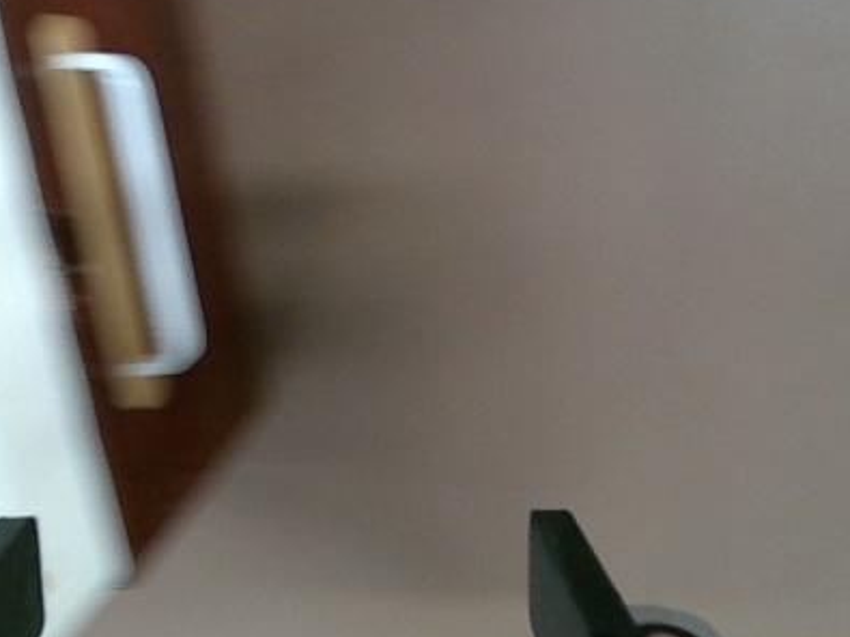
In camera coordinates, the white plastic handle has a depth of 17.5 inches.
